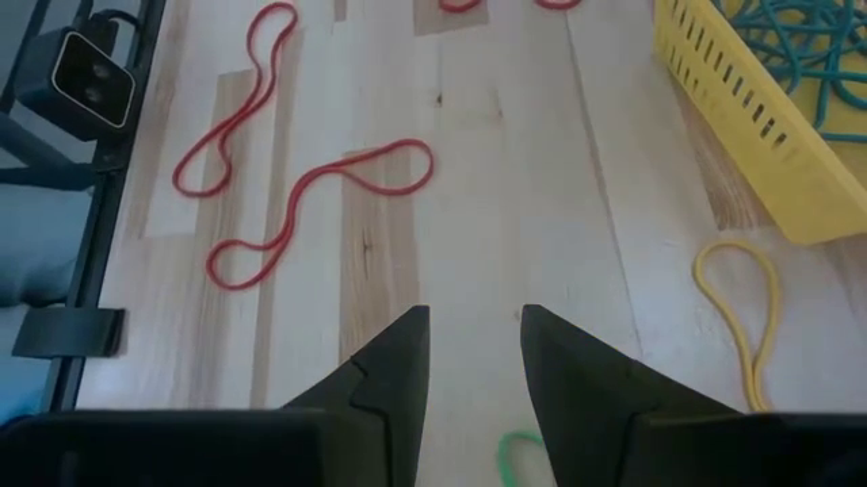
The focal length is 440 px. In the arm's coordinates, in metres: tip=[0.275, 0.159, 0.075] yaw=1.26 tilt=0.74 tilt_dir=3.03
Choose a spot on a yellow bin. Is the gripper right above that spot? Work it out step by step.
Yellow bin: pixel (808, 183)
Going straight down, the gripper lands at: (498, 362)
Offset right in the picture ≈ 0.114 m
Offset up in the picture ≈ 0.054 m
Picture right, in the arm's axes = (cos(yaw), sin(yaw)) = (cos(1.26), sin(1.26)) = (0.306, 0.952)
Picture up, in the arm's axes = (-sin(yaw), cos(yaw)) = (-0.952, 0.306)
Move = offset right · picture right + offset up · picture up = 0.114 · (0.306, 0.952) + 0.054 · (-0.952, 0.306) = (-0.017, 0.125) m
New position = tip + move = (0.275, 0.159) + (-0.017, 0.125) = (0.258, 0.284) m
Length of the move = √((-0.017)² + 0.125²) = 0.126 m
Lined up (within 0.02 m)? 0.126 ≥ 0.02, so no
